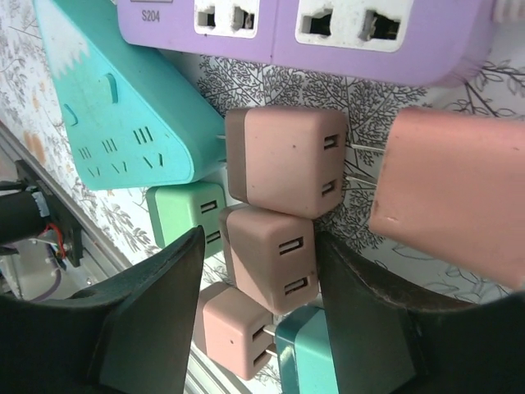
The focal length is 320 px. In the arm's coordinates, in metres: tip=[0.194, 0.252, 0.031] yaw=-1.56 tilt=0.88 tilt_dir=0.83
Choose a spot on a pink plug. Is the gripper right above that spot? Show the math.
Pink plug: at (274, 267)
Going straight down, the gripper lands at: (260, 237)
Offset right in the picture ~ 0.018 m
Offset up in the picture ~ -0.003 m
Picture right, in the arm's axes = (cos(yaw), sin(yaw)) = (cos(-1.56), sin(-1.56)) = (0.011, -1.000)
Picture up, in the arm's axes = (-sin(yaw), cos(yaw)) = (1.000, 0.011)
Move = offset right * picture right + offset up * picture up = 0.018 * (0.011, -1.000) + (-0.003) * (1.000, 0.011) = (-0.003, -0.018) m
New position = tip + move = (0.194, 0.252) + (-0.003, -0.018) = (0.191, 0.234) m
Distance to move = sqrt((-0.003)**2 + (-0.018)**2) = 0.018 m
Lined up (within 0.02 m)? 0.018 < 0.02, so yes
